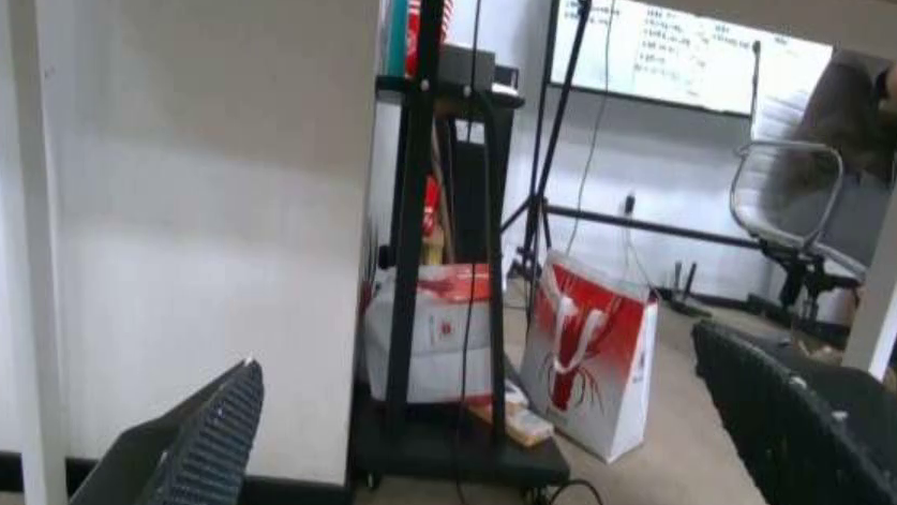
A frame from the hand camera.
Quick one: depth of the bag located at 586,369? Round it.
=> Approximately 1.21 meters
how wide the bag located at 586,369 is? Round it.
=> Approximately 0.30 meters
